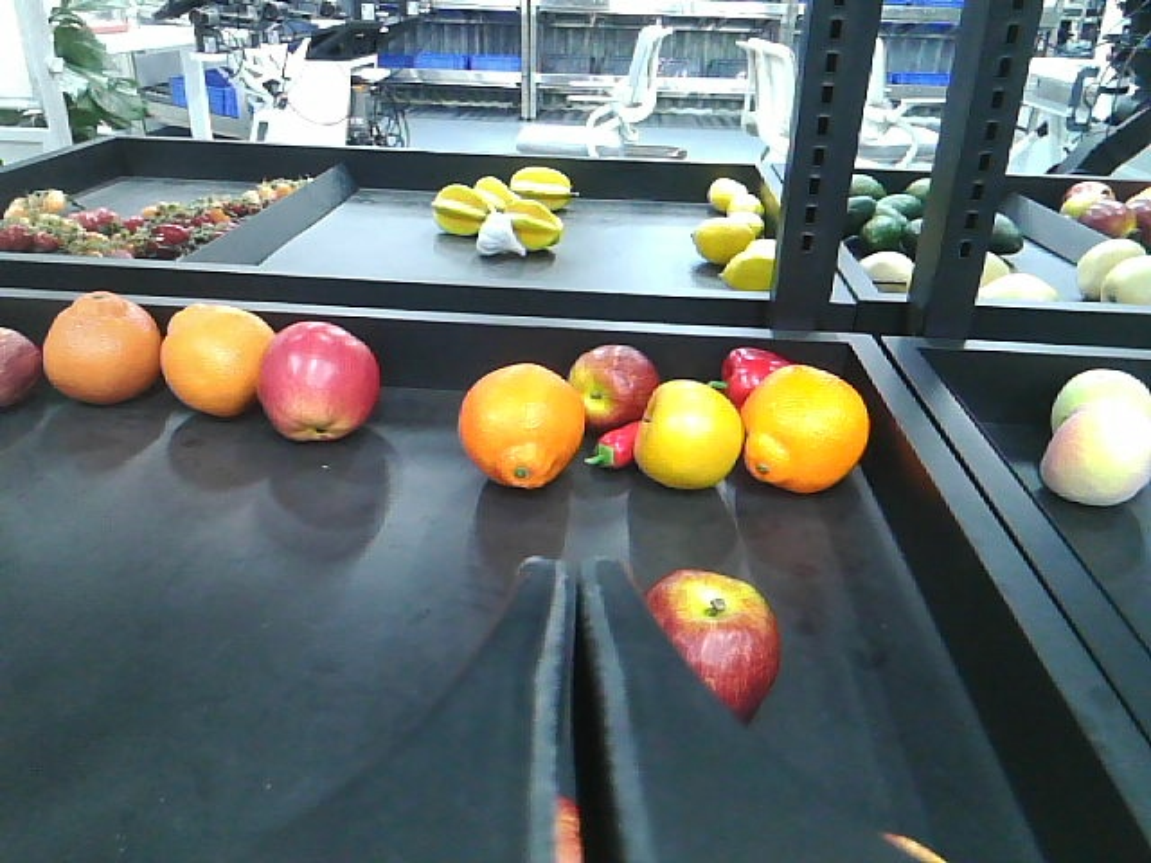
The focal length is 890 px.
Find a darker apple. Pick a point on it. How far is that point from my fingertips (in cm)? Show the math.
Where the fingertips would meet: pixel (577, 624), depth ≈ 12.0 cm
Darker apple: pixel (22, 364), depth ≈ 76.6 cm
Forward = object depth − fingertip depth = 76.6 − 12.0 = 64.6 cm
Right of the fingertips ≈ -47.4 cm
Down from the fingertips ≈ -6.3 cm
Distance = √(forward² + right² + down²) = √(64.6² + (-47.4)² + (-6.3)²) = 80.4 cm
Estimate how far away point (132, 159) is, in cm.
158.3
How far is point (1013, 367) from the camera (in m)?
0.794
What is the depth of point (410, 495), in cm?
67.1
